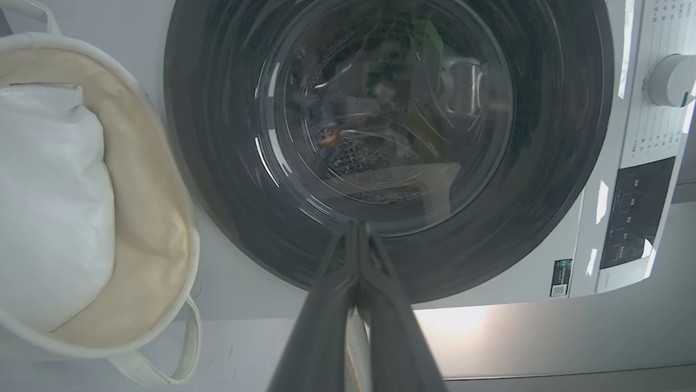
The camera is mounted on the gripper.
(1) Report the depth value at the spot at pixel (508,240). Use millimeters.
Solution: 386 millimeters
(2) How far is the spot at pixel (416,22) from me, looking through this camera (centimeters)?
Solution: 34.9 centimeters
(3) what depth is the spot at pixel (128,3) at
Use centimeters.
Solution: 35.6 centimeters
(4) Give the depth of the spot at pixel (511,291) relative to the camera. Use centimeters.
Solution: 44.0 centimeters
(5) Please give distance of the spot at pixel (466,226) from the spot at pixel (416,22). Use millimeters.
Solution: 256 millimeters
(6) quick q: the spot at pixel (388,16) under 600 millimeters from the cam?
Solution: yes
